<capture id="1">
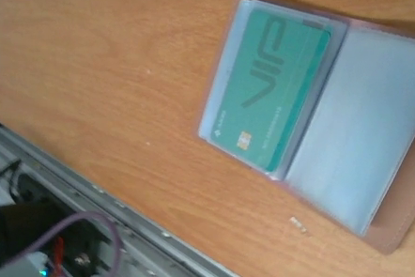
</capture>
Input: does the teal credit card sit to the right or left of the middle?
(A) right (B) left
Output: (A) right
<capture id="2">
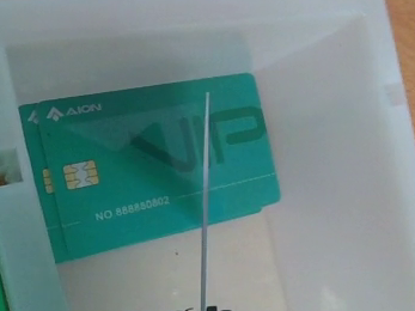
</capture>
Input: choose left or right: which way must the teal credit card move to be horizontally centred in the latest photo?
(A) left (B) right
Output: (B) right
